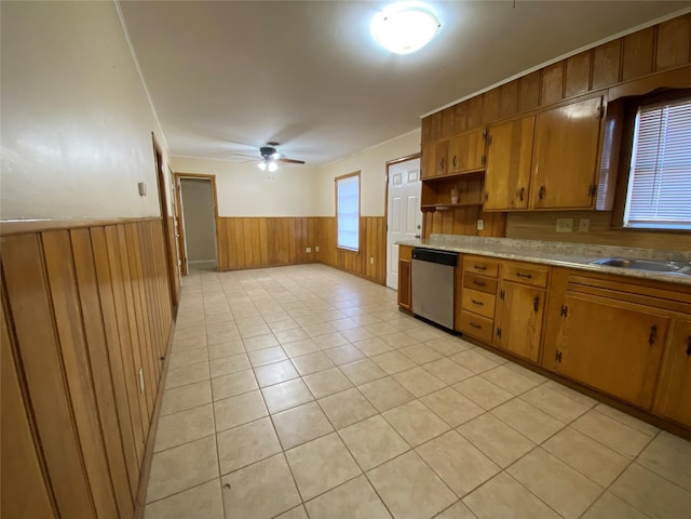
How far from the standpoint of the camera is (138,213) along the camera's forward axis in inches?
75.6

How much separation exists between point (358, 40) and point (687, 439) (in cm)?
318

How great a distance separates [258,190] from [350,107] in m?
3.87

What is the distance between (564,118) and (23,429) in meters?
3.26

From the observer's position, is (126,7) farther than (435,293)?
No

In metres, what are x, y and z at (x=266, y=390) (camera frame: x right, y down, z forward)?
(-0.58, 0.96, 2.09)

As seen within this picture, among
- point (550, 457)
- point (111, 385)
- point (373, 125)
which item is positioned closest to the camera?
point (111, 385)

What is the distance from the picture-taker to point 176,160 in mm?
5676

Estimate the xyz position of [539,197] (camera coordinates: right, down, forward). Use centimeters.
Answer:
(166, -53, 246)

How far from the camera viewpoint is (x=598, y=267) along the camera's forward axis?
73.7 inches

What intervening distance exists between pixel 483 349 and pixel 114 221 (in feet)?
9.54

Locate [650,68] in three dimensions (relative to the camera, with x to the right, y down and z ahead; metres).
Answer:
(1.99, -1.24, 1.87)

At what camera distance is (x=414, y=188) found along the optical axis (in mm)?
4145

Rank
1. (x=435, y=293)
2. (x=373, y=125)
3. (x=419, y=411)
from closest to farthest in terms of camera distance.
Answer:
(x=419, y=411) < (x=435, y=293) < (x=373, y=125)

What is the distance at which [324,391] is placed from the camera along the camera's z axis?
206 centimetres

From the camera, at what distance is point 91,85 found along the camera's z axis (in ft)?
3.92

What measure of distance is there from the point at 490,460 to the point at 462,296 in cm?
157

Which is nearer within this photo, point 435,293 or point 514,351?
point 514,351

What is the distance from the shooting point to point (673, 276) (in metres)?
1.60

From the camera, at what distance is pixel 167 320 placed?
2773 mm

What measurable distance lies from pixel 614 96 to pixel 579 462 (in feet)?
7.73

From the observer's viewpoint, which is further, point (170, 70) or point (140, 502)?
point (170, 70)

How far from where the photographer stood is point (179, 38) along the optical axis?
1974 mm
